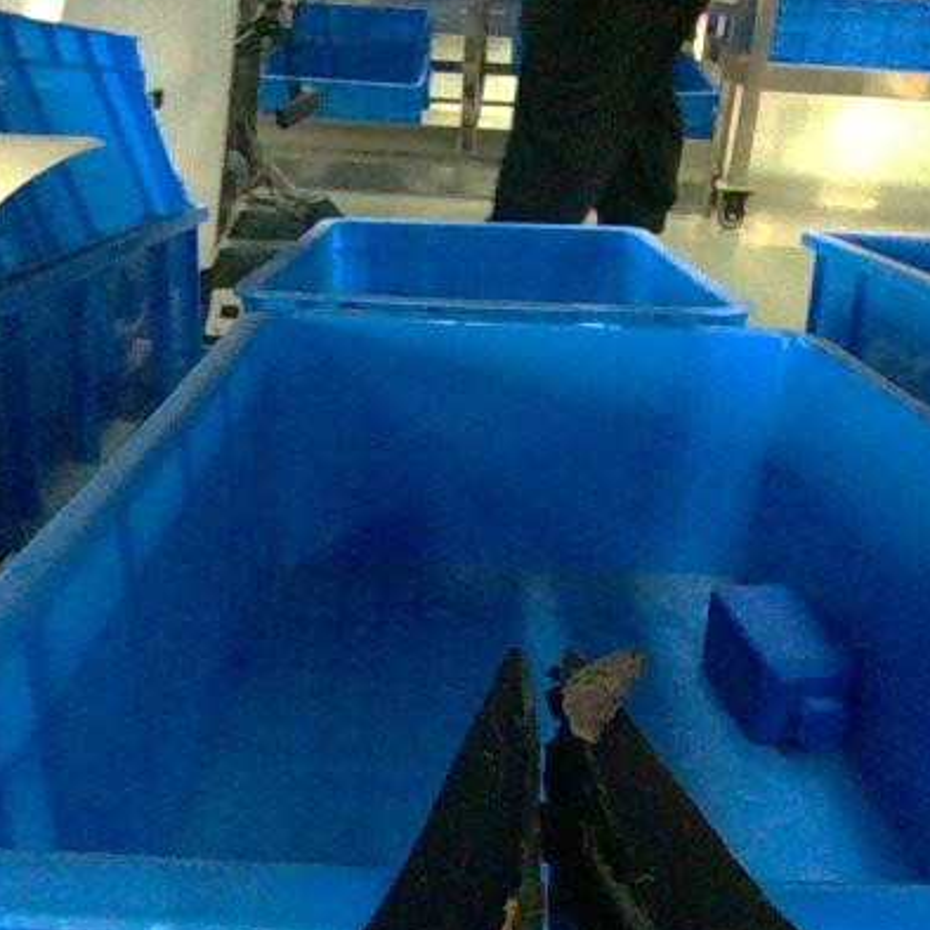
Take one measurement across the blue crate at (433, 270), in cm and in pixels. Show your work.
Actual size ≈ 31.3 cm
Edges: (266, 265), (709, 279)
Size in the image = sqrt((709 - 266)^2 + (279 - 265)^2) = 443 px
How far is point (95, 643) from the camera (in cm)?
26.2
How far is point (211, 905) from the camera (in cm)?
14.1
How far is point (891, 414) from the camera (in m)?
0.42
